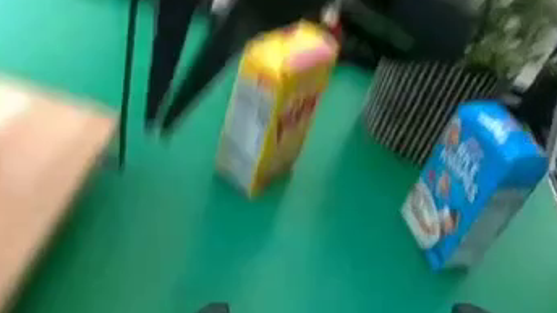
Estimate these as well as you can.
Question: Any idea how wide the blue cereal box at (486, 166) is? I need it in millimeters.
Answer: Approximately 80 mm.

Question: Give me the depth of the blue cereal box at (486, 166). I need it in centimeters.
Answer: Approximately 38.7 cm.

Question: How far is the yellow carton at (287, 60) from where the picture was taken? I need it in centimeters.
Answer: Approximately 37.6 cm.

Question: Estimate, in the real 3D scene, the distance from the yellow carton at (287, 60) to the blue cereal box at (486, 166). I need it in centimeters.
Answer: Approximately 16.5 cm.

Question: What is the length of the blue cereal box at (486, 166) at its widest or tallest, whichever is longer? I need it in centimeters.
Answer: Approximately 12.6 cm.

